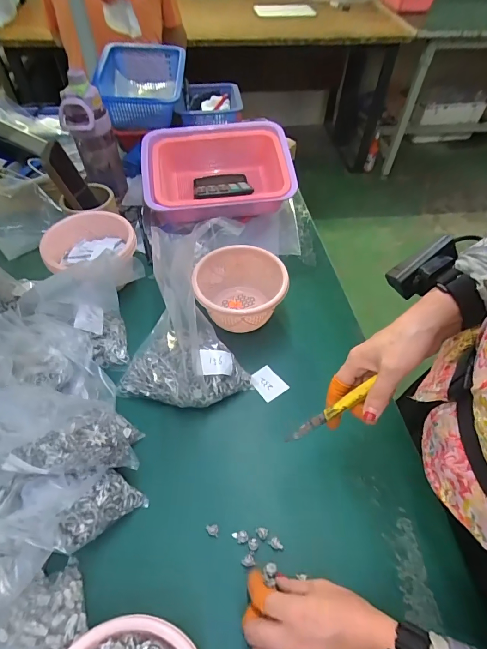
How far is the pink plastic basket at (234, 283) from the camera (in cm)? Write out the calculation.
Edge pixels: (191, 286), (289, 286)
Physical size ≈ 16.2 cm
Size in the image = 289 - 191 = 98 px
Focal length ≈ 370 px
Depth = focal length × physical size / size in the image = 370 × 16.2 / 98 = 61.2 cm
